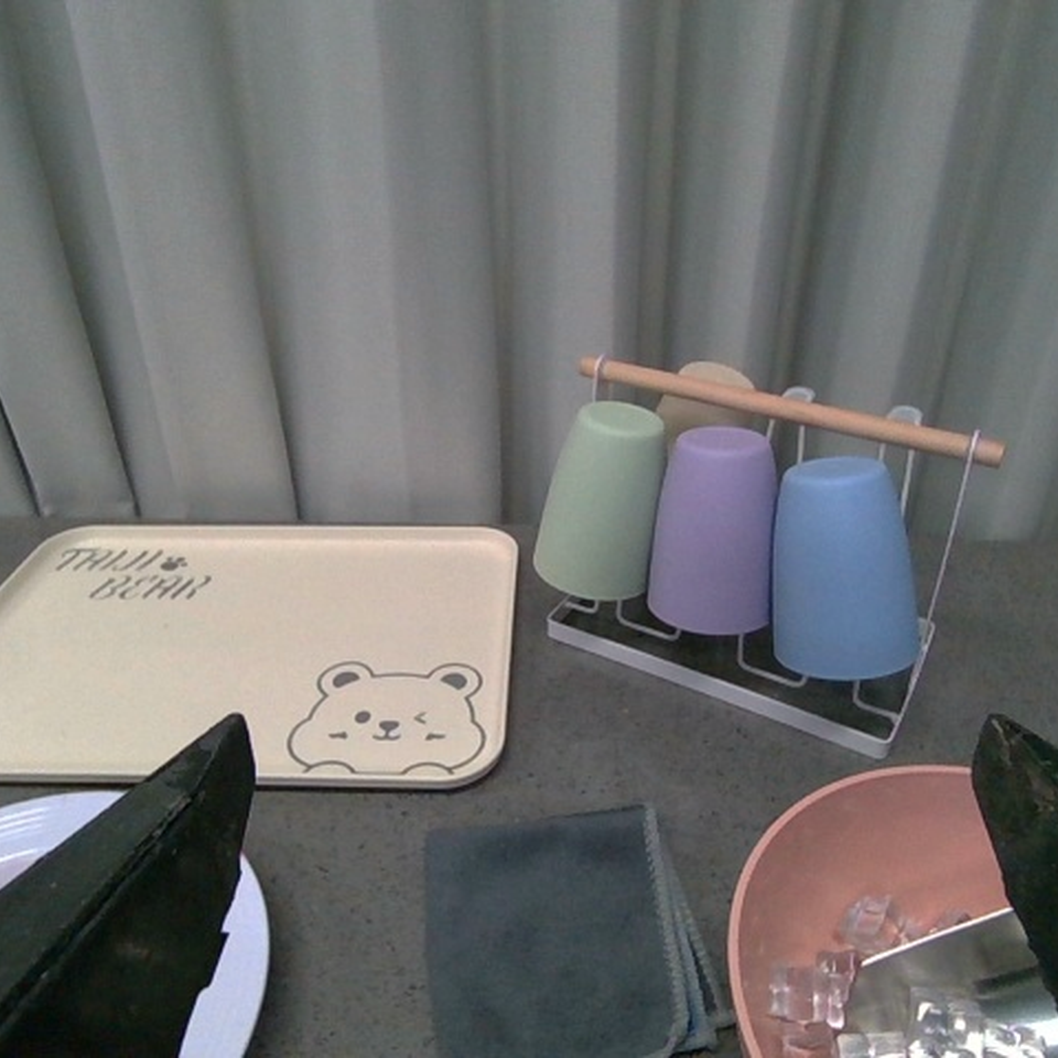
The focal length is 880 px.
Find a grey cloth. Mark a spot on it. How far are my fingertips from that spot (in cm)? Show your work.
Where the fingertips would meet: at (593, 736), depth ≈ 10.0 cm
Grey cloth: at (556, 929), depth ≈ 40.4 cm
Ahead = object depth - fingertip depth = 40.4 - 10.0 = 30.4 cm
Right of the fingertips ≈ 0.7 cm
Down from the fingertips ≈ 15.7 cm
Total distance = sqrt(ahead^2 + right^2 + down^2) = sqrt(30.4^2 + 0.7^2 + 15.7^2) = 34.2 cm
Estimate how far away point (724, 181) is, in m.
0.628
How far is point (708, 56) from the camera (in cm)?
59.6
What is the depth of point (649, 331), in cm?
69.5
